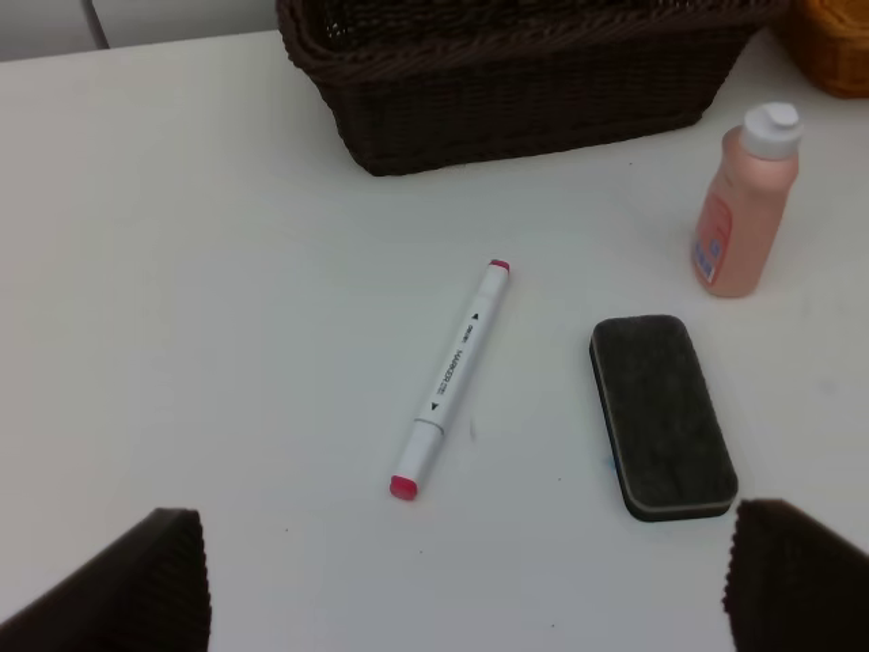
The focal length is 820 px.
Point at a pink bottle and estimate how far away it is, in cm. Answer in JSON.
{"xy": [743, 209], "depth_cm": 43.2}
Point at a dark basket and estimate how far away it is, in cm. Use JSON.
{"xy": [429, 84], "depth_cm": 48.4}
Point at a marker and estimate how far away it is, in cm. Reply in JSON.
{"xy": [432, 421], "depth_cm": 43.3}
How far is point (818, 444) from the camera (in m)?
0.43
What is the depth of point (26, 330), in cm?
48.7
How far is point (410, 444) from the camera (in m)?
0.42
